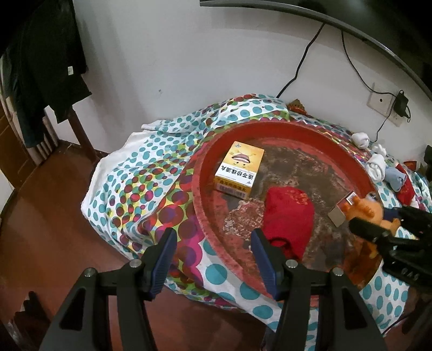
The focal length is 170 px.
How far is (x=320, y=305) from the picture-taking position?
5.1cm

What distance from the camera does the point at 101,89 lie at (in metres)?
0.632

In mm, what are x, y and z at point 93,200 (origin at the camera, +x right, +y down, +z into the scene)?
(-334, 42, 372)

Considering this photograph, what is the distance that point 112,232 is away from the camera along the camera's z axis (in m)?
0.338

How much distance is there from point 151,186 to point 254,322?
731 millimetres

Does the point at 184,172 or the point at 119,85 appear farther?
the point at 119,85

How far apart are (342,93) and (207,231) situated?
518 mm

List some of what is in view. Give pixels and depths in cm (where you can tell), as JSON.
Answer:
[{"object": "yellow box", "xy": [238, 170], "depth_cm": 21.8}, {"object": "red sock", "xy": [288, 216], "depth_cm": 15.3}, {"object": "toy", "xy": [366, 213]}]

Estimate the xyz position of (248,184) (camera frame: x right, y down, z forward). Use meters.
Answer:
(0.044, -0.002, 0.203)

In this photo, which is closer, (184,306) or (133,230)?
(133,230)

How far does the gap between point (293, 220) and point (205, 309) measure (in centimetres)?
71.4

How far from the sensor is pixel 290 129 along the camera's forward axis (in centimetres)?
30.2

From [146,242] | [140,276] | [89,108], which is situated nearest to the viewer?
[140,276]

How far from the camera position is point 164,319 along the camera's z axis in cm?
56.7

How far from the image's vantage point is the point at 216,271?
0.539ft

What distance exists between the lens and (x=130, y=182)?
375 mm

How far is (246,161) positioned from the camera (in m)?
0.229

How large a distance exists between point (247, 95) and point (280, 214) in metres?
0.376
